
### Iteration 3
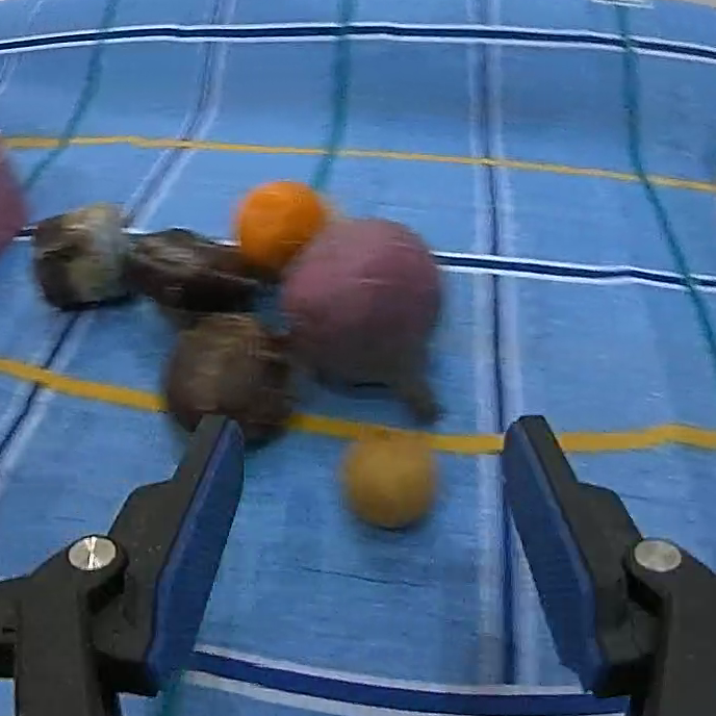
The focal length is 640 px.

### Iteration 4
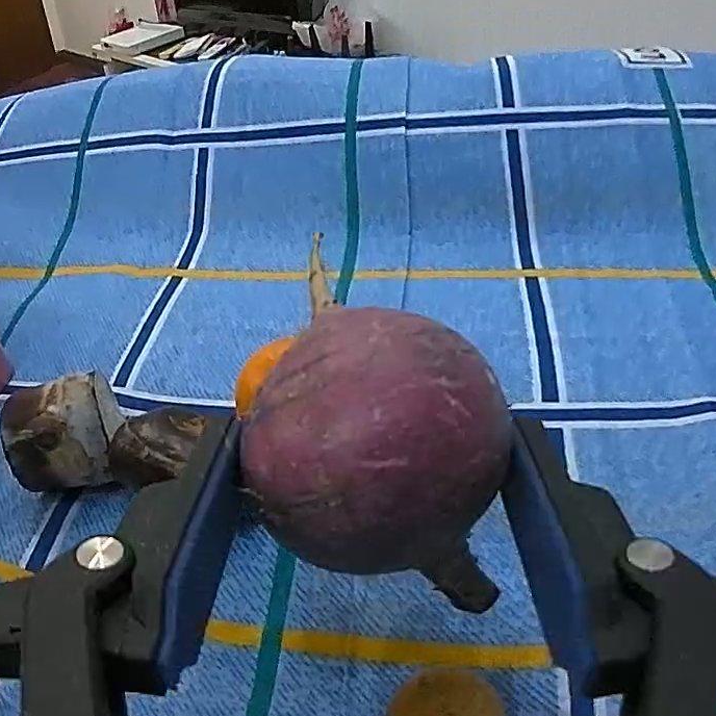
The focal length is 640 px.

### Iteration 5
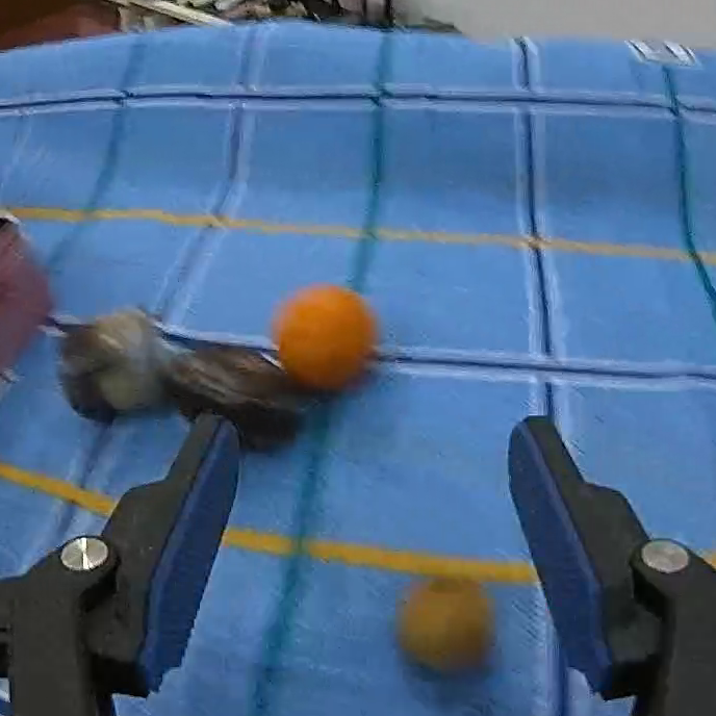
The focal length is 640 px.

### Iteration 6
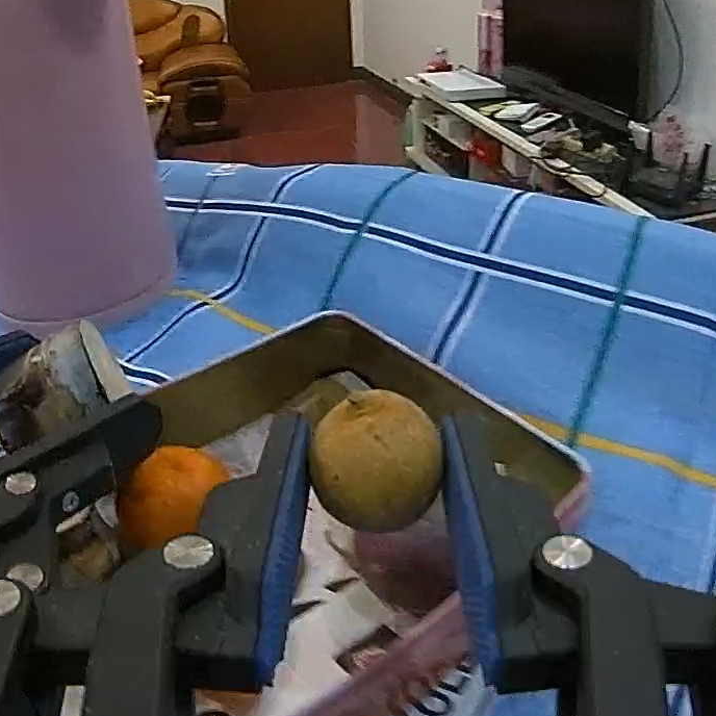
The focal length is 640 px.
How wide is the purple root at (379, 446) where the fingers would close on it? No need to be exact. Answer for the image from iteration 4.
Approximately 0.04 m.
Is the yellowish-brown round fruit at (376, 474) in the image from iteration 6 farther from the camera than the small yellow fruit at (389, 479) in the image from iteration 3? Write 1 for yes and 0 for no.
0
